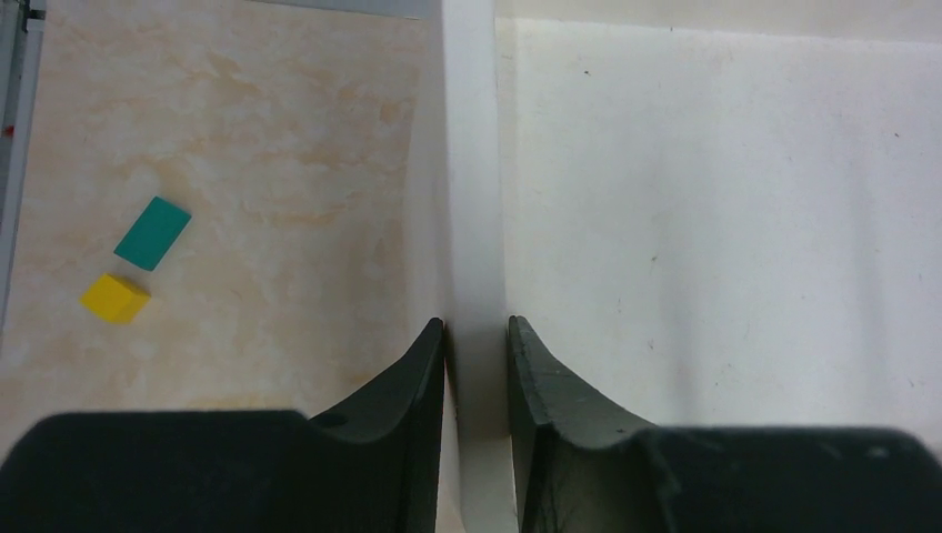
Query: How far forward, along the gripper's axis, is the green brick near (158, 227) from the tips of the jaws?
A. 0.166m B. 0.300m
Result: A
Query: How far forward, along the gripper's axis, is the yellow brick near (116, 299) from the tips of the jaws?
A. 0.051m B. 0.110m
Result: B
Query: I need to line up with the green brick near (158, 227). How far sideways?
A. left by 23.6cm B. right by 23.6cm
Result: A
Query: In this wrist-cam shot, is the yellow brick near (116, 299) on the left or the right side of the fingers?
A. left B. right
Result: A
